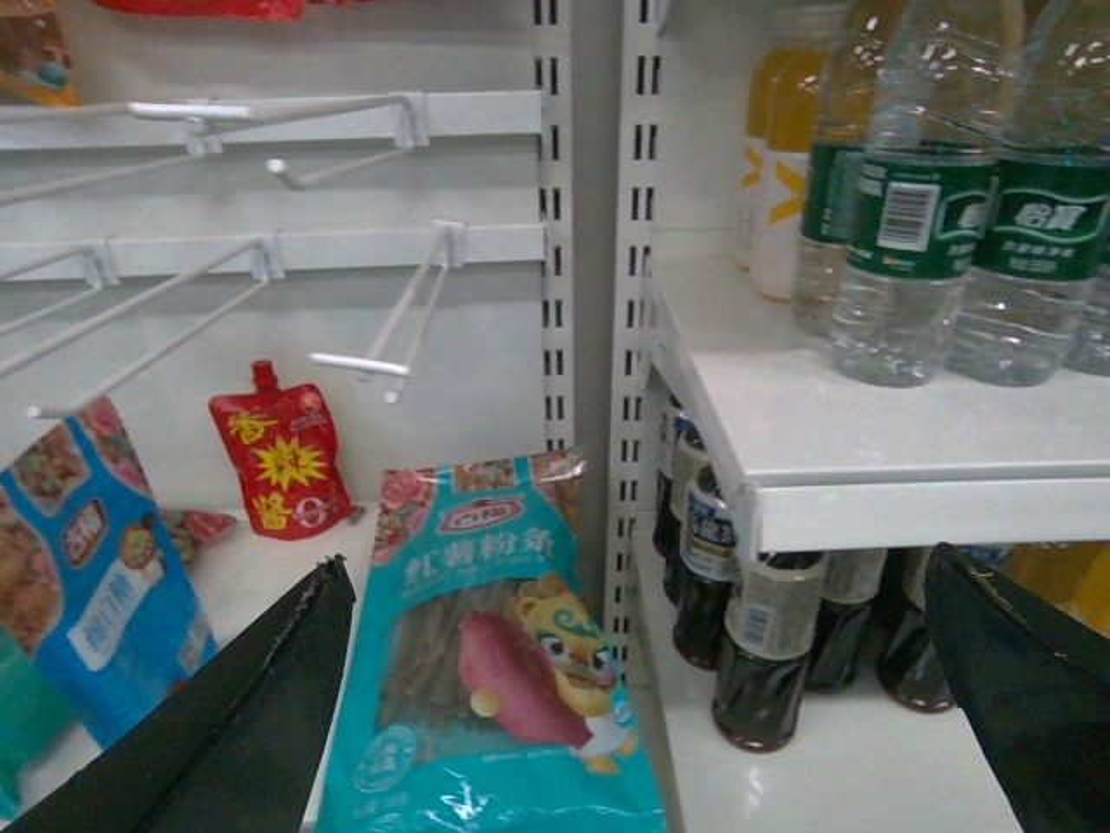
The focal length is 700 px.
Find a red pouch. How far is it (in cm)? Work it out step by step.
Pixel: (280, 459)
Endpoints: (232, 467), (335, 430)
Span in the image = sqrt((335 - 232)^2 + (467 - 430)^2) = 109 px
True span: about 9.5 cm
Depth = focal length * true span / span in the image = 700 * 9.5 / 109 = 61.0 cm
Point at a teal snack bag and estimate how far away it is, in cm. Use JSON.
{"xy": [505, 679], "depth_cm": 45.3}
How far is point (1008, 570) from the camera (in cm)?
51.2
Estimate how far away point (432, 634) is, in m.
0.505
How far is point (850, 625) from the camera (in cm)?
52.4
